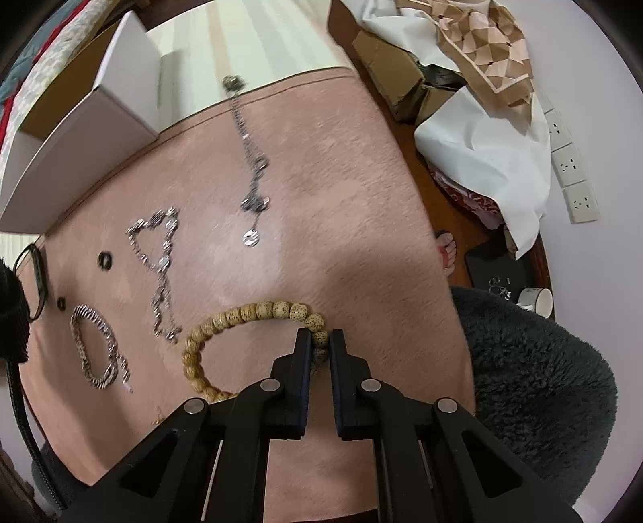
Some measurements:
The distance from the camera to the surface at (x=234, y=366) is 0.130 meters.
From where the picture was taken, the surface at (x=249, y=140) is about 0.129 meters away.
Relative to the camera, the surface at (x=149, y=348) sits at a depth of 0.129 meters.
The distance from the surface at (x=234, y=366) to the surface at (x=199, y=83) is 0.199 meters.
